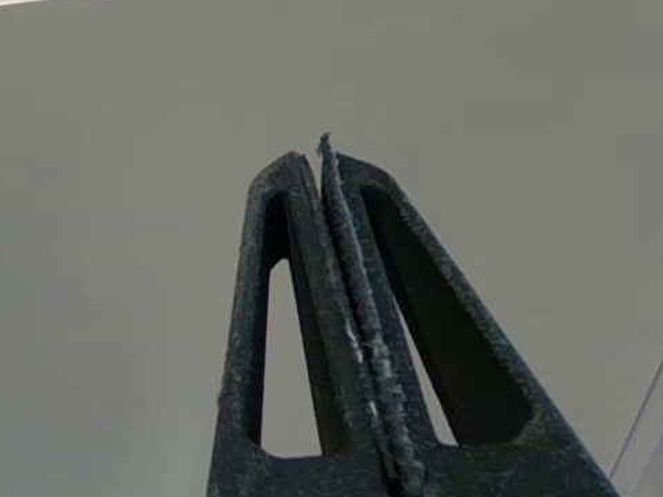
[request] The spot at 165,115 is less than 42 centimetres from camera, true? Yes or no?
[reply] yes
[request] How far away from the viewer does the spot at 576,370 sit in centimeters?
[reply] 43.9
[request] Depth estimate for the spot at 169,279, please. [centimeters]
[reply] 34.1
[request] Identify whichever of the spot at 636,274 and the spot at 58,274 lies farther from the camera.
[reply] spot at 636,274
